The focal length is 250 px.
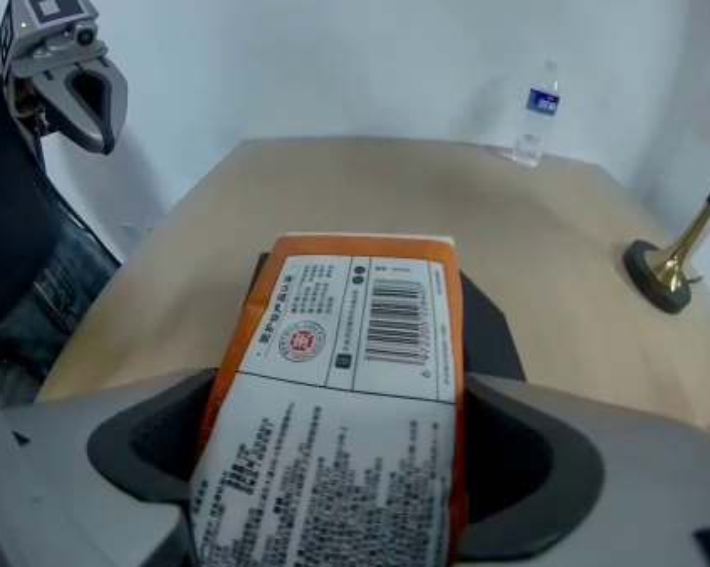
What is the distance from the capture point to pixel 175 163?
62.4cm

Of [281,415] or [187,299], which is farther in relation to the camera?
[187,299]

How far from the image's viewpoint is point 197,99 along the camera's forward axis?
1.570 ft

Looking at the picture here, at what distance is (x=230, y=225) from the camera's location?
35.6 cm

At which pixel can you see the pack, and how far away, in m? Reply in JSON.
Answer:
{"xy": [339, 411], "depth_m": 0.079}

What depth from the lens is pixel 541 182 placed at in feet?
1.383

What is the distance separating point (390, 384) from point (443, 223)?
0.305 meters

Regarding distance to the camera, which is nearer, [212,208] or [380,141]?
[212,208]

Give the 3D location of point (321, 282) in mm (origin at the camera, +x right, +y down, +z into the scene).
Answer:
(-14, 0, 105)

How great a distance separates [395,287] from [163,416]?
3.82 inches

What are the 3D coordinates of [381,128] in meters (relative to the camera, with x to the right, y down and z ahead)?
(0.069, -0.369, 0.538)

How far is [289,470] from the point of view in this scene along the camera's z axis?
6.7 centimetres

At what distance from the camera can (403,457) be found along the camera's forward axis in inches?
2.82

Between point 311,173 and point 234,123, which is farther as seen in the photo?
point 234,123

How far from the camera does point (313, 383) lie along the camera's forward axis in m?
0.084

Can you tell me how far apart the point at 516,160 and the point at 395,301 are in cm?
58.1

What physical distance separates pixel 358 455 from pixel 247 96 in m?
0.701

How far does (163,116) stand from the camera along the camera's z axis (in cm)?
50.4
